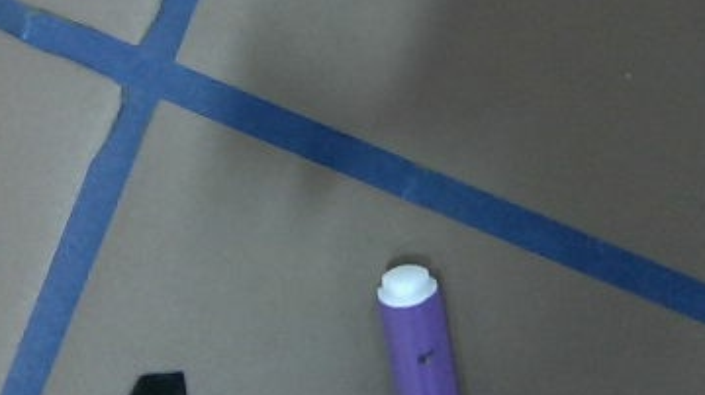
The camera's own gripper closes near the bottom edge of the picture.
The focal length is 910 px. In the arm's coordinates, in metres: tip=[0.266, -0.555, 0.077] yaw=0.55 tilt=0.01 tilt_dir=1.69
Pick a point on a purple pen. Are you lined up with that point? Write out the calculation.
Purple pen: at (412, 306)
Spot straight below the gripper: (439, 262)
Gap right in the picture ≈ -0.007 m
Gap up in the picture ≈ -0.006 m
Picture right, in the arm's axes = (cos(yaw), sin(yaw)) = (cos(0.55), sin(0.55)) = (0.853, 0.523)
Picture up, in the arm's axes = (-sin(yaw), cos(yaw)) = (-0.523, 0.853)
Move = gap right · picture right + gap up · picture up = -0.007 · (0.853, 0.523) + (-0.006) · (-0.523, 0.853) = (-0.003, -0.009) m
Target = tip + move = (0.266, -0.555) + (-0.003, -0.009) = (0.263, -0.564) m
Length of the move = √((-0.003)² + (-0.009)²) = 0.009 m
Lined up (within 0.02 m)? 0.009 < 0.02, so yes
